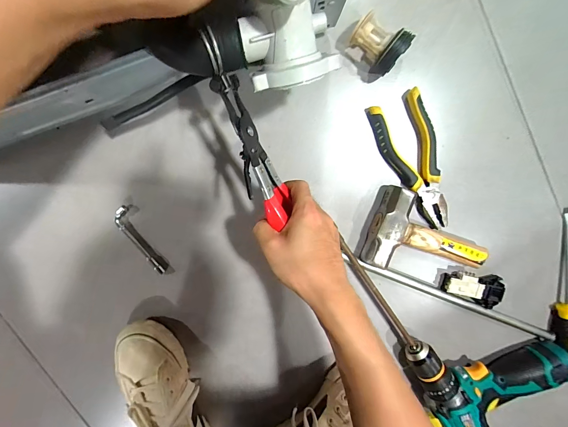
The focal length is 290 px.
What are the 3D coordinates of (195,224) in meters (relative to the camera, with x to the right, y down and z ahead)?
(-0.128, 0.015, 0.425)

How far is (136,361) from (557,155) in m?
0.795

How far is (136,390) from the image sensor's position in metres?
0.414

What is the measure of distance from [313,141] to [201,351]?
356 mm

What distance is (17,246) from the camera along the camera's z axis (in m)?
0.428

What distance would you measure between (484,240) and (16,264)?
0.699 metres

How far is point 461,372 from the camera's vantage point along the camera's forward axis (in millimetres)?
422

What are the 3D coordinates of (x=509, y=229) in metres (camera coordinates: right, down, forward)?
(0.331, 0.024, 0.432)

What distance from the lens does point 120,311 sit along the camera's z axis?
1.467ft

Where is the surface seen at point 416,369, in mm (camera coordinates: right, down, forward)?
(192, 225, 425)

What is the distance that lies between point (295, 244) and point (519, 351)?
43.9 cm

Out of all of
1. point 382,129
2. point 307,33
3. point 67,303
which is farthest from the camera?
point 67,303

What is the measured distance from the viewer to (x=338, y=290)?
0.266 meters

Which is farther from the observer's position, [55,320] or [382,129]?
[55,320]

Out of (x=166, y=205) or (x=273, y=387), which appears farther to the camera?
(x=273, y=387)

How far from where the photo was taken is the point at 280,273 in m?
0.278

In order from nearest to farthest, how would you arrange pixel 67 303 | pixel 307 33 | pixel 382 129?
pixel 307 33
pixel 382 129
pixel 67 303

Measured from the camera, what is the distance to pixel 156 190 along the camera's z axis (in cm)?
41.1

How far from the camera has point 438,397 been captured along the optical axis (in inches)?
16.41

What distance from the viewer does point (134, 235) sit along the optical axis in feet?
1.368

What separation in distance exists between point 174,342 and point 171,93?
0.347 metres

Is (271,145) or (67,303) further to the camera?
(67,303)

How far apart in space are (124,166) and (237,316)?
0.267 m
